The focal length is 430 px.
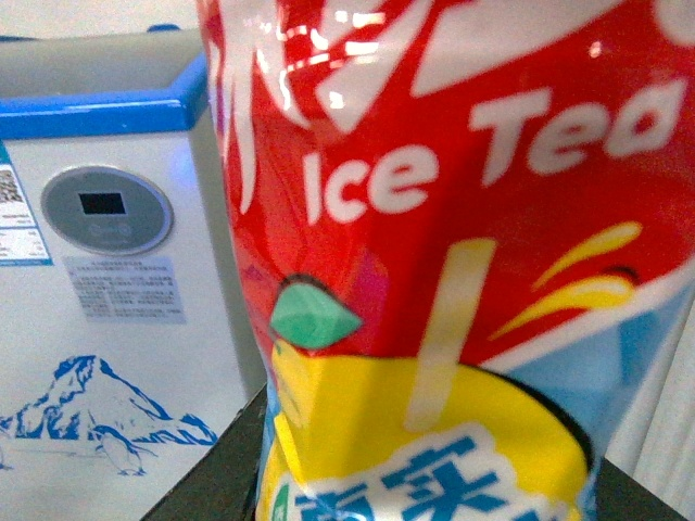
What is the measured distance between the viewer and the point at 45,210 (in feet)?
1.152

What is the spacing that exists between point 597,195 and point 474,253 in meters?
0.019

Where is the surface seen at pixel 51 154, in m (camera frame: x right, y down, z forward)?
(-0.226, -0.085, 0.326)

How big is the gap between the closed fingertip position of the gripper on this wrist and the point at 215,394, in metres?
0.391

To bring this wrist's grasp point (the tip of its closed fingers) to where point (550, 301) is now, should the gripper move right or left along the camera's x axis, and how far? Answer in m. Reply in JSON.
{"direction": "right", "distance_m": 0.022}

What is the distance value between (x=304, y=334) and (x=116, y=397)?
18.90 inches

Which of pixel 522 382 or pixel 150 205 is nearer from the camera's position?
pixel 522 382

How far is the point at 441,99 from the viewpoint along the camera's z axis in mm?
57

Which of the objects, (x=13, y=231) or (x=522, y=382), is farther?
(x=13, y=231)

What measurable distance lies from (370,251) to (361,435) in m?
0.029

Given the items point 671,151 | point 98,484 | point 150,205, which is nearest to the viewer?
point 671,151

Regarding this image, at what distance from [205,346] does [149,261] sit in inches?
3.91

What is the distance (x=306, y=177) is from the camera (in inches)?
2.41

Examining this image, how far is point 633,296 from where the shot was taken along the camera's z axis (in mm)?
63

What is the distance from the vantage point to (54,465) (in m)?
0.533

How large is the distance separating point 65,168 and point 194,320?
0.533 ft

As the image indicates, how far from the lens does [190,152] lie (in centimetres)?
32.1

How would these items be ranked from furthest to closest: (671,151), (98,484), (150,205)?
(98,484) → (150,205) → (671,151)

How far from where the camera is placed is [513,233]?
60mm

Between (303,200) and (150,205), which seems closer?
(303,200)

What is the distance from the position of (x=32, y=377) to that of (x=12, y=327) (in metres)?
0.068

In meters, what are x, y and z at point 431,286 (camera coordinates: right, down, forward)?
(0.012, 0.003, 0.062)

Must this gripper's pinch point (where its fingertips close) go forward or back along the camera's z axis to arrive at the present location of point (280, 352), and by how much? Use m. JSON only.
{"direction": "back", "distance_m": 0.029}

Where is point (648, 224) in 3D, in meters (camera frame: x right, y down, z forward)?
(0.042, -0.006, 0.060)

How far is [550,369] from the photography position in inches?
2.50

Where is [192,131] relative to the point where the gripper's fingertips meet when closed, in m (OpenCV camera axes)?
(-0.122, -0.121, 0.217)

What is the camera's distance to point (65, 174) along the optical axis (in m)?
0.333
